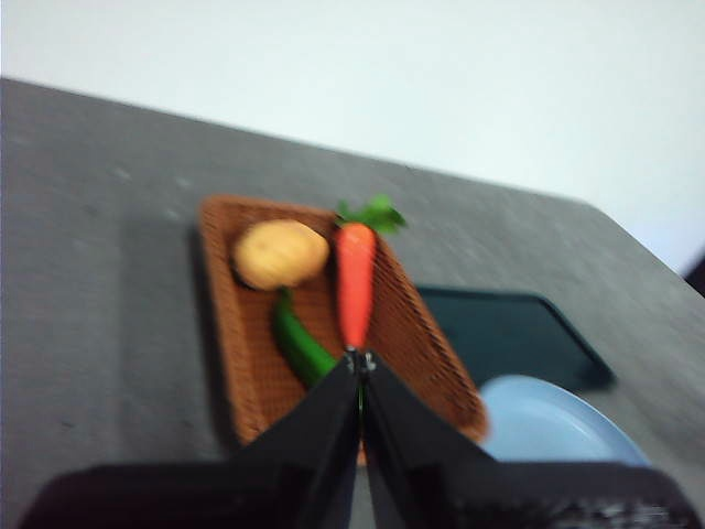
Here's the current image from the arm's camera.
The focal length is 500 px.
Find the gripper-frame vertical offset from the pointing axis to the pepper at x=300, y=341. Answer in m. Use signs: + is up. -0.128
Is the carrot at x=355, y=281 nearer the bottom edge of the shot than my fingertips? no
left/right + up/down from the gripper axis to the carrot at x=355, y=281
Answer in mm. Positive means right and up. (-5, -111)
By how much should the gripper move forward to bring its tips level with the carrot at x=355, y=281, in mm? 329
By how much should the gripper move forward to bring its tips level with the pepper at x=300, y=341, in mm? 244
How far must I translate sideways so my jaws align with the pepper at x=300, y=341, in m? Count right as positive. -0.049
